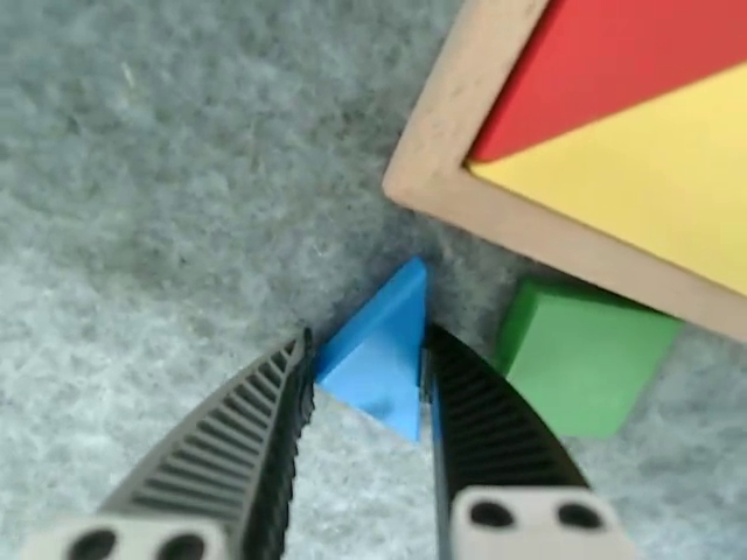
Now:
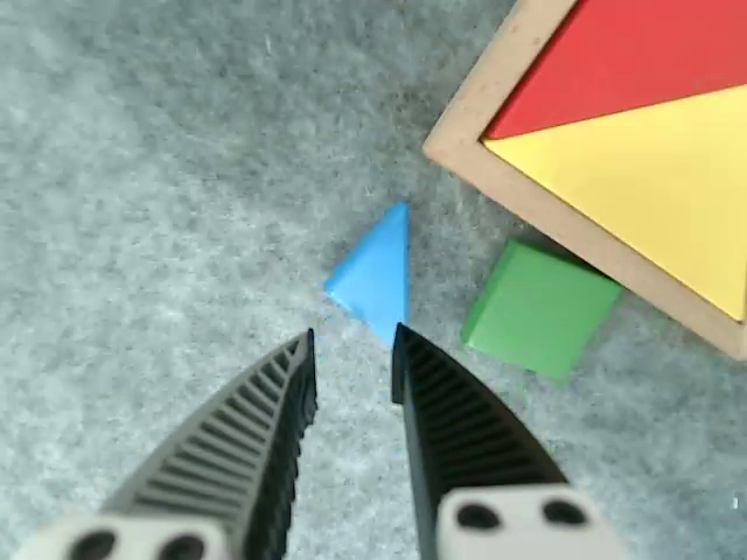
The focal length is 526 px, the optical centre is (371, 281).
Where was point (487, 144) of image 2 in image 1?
[474, 169]
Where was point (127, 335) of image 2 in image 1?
[46, 471]
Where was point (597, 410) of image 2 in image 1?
[654, 453]
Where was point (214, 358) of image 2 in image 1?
hidden
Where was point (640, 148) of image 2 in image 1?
[695, 140]
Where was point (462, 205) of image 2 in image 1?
[451, 249]
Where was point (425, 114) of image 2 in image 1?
[379, 137]
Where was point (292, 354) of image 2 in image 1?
on the gripper
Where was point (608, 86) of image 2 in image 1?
[643, 60]
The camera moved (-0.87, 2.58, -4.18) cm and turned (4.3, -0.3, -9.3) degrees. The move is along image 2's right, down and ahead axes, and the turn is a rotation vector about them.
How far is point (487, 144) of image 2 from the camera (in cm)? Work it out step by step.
In image 1: (474, 169)
Lens distortion: small
Corrected for the turn = (474, 169) rotated by (-4.3, 0.3, 9.3) degrees = (489, 227)
Shift in y = 227 - 144 = 83 px
Pixels from centre = 227 - 281 = -54 px
Depth = (focal length × move down - pixels from centre × move ahead) / shift = (526 × 2.58 - (-54) × (-4.18)) / 83 = (1357.08 - 225.72) / 83 = 1131.36 / 83 = 13.6 cm
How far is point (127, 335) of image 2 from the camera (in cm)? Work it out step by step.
In image 1: (46, 471)
Lens distortion: small
Corrected for the turn = (46, 471) rotated by (-4.3, 0.3, 9.3) degrees = (11, 459)
Shift in y = 459 - 335 = 124 px
Pixels from centre = 459 - 281 = 178 px
Depth = (focal length × move down - pixels from centre × move ahead) / shift = (526 × 2.58 - 178 × (-4.18)) / 124 = (1357.08 - (-744.04)) / 124 = 2101.12 / 124 = 16.9 cm
